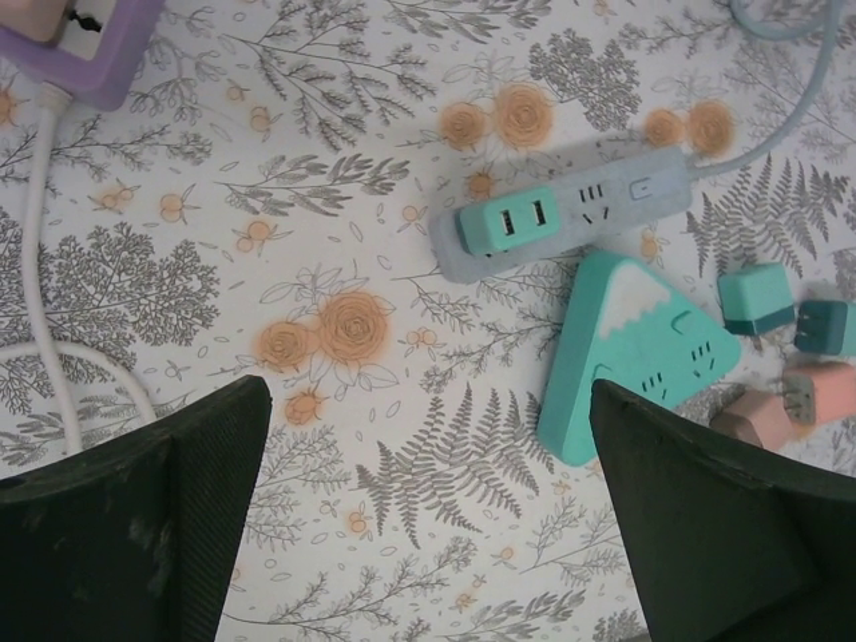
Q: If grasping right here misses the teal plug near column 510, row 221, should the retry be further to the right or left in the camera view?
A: right
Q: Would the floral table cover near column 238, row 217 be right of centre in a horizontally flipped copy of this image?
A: yes
